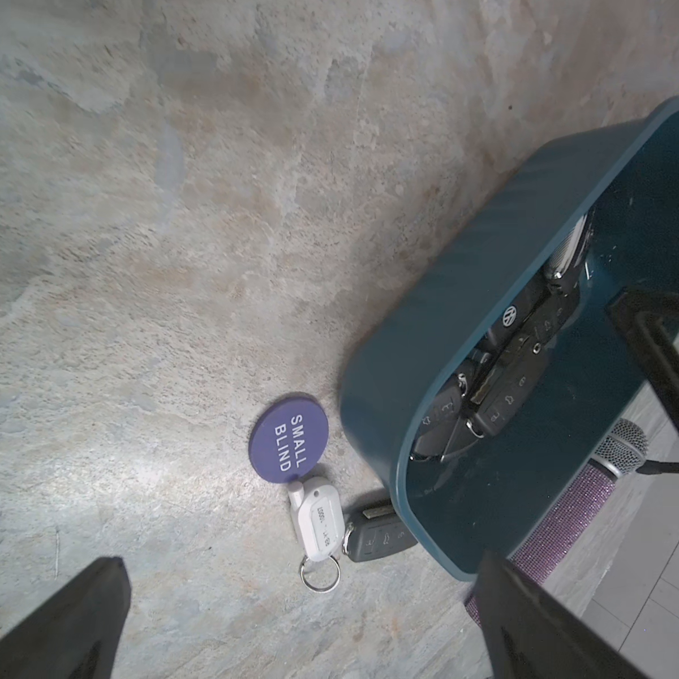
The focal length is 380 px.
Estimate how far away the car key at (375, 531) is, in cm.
25.1
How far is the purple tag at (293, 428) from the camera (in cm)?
19.2
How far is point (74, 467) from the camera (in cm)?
15.5
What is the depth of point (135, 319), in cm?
14.9
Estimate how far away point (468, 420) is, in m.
0.243
